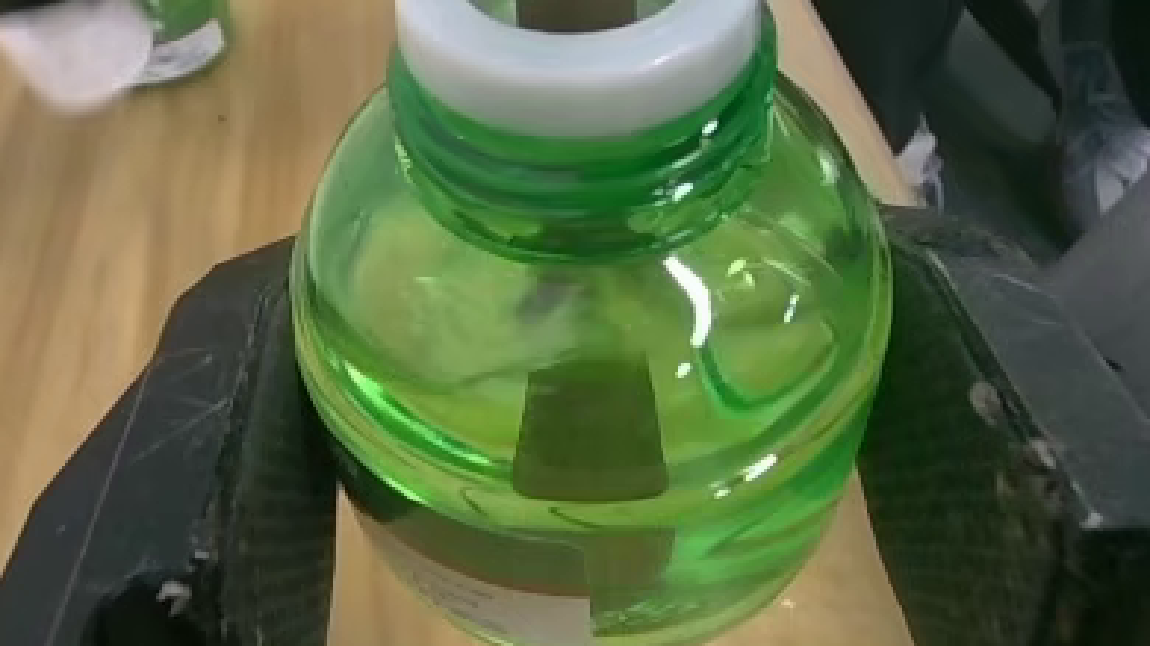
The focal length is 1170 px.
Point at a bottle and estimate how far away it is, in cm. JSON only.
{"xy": [591, 258], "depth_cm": 6.9}
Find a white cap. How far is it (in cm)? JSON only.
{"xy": [650, 72], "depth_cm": 6.2}
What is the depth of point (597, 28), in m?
0.07
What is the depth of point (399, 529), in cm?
7.7
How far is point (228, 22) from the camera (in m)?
0.32
